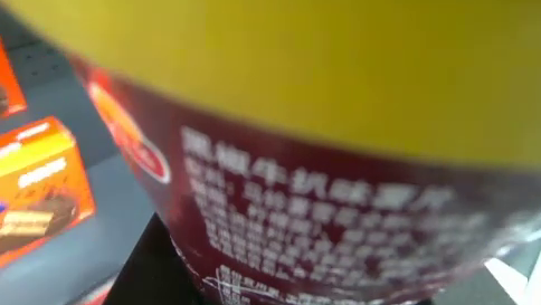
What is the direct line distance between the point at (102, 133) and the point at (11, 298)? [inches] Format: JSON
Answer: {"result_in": 7.9}
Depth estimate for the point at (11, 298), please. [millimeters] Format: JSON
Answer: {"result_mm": 291}
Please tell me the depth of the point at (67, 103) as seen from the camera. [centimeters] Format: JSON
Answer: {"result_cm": 45.7}
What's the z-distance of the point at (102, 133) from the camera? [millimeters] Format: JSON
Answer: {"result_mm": 432}
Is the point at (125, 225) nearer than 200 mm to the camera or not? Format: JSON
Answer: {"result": false}
